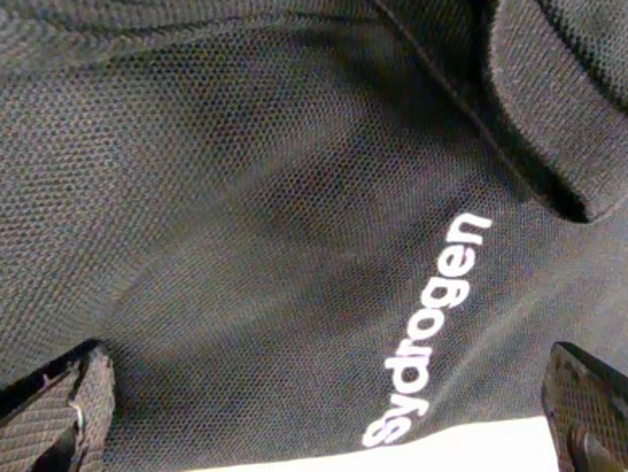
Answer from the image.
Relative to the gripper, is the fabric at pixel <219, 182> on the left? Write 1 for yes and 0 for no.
1
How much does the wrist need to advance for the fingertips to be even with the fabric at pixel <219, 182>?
approximately 0.011 metres
